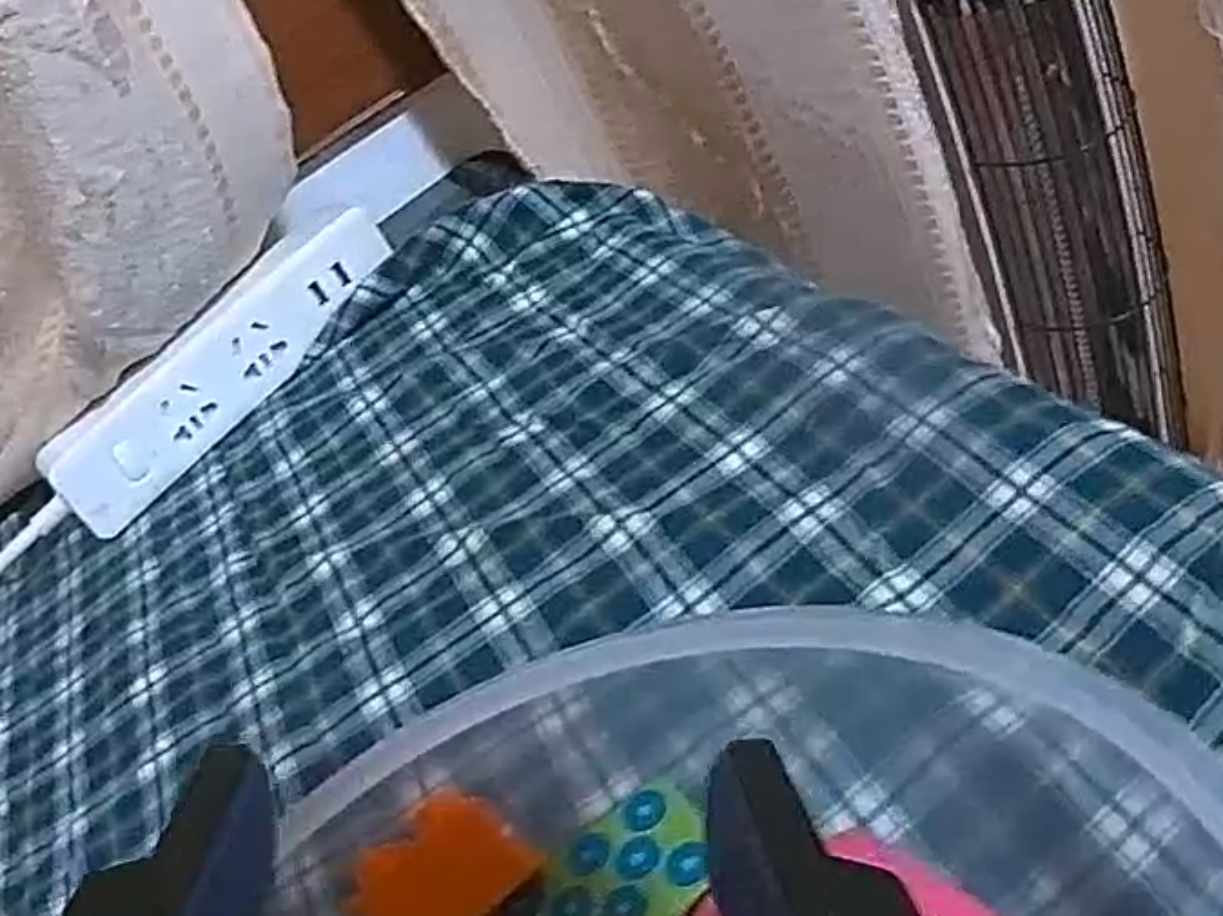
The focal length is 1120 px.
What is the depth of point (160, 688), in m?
0.357
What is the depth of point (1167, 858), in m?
0.158
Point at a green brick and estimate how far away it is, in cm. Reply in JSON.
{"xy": [616, 893], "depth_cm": 19.8}
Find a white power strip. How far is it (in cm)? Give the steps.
Location: (222, 369)
Endpoints: (67, 503), (374, 223)
Size in pixels = sqrt((374 - 67)^2 + (503 - 223)^2) = 416 px
Physical size ≈ 18.7 cm
Distance = focal length * physical size / size in pixels = 1120 * 18.7 / 416 = 50.3 cm
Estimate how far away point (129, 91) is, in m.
0.400
